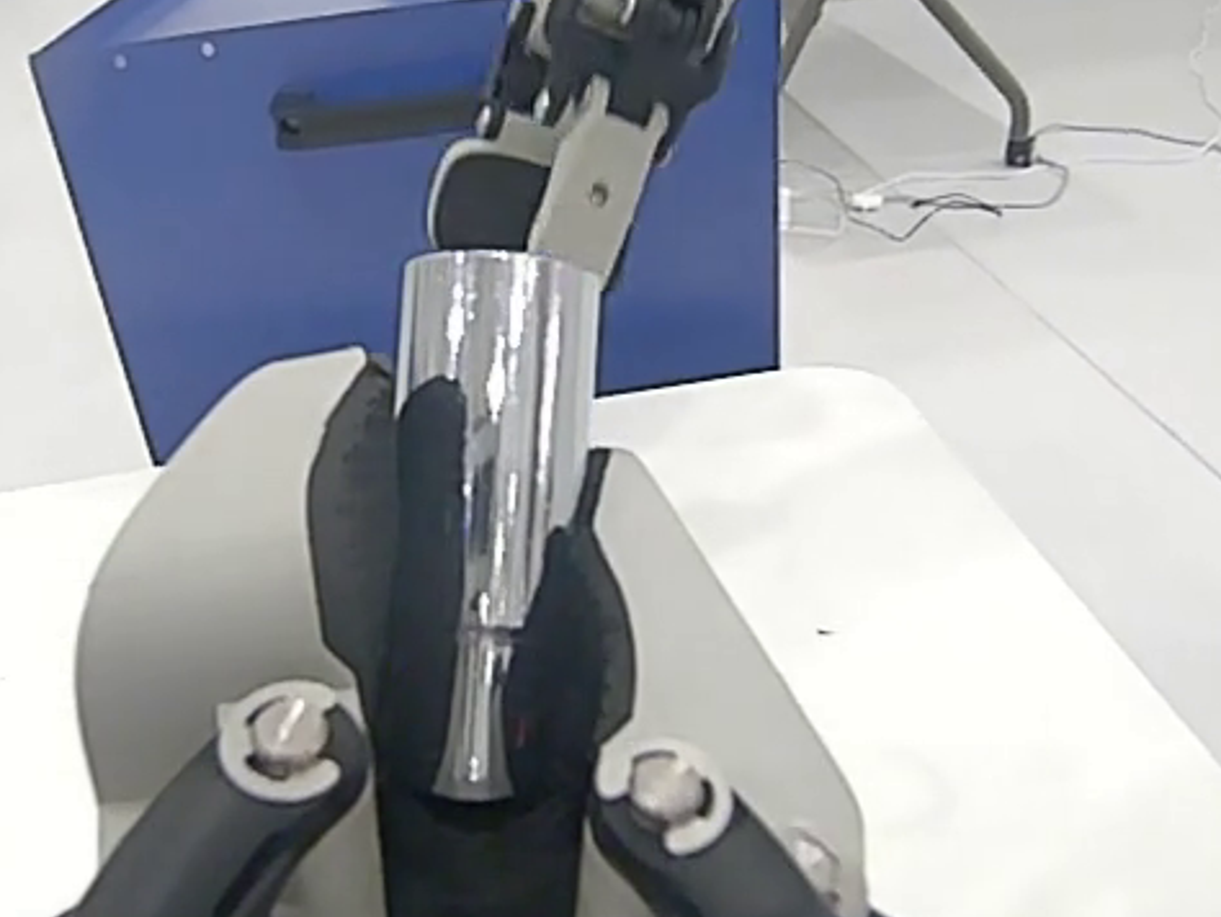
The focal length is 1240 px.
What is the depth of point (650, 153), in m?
0.316
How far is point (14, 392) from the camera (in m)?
2.213
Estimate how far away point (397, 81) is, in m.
0.666
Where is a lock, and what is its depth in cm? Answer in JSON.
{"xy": [490, 379], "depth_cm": 12.3}
